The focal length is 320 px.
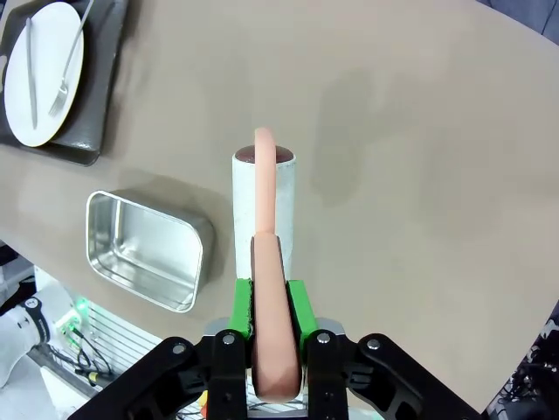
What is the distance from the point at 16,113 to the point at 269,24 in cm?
49.3

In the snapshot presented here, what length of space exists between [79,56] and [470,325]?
2.214 feet

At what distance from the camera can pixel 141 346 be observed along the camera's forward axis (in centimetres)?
69.7

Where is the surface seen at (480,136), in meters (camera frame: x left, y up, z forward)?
(-0.229, 0.090, 0.305)

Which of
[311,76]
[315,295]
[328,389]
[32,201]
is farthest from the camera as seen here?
[32,201]

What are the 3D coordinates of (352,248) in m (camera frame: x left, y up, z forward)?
(-0.086, -0.040, 0.371)

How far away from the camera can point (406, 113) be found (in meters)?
0.319

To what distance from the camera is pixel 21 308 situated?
0.572 meters

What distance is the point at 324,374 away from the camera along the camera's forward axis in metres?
0.087

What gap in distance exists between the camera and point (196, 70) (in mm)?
356

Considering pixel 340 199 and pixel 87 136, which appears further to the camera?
pixel 87 136

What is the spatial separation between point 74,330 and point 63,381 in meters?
0.391

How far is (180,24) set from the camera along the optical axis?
34.5 centimetres

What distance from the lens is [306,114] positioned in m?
0.344

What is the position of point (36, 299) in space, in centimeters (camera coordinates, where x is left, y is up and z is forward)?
(62.8, -21.7, 62.3)

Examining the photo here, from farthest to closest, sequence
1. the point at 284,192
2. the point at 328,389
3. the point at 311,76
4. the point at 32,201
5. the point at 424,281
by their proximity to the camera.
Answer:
1. the point at 32,201
2. the point at 424,281
3. the point at 311,76
4. the point at 284,192
5. the point at 328,389

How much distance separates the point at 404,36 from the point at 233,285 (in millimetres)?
383

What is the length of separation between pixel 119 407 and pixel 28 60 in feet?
2.014

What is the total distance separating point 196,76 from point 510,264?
0.464 meters

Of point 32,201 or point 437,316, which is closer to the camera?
point 437,316

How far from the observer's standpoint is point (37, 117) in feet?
1.363

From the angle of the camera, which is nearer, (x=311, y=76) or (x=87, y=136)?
(x=311, y=76)

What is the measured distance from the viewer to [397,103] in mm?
319
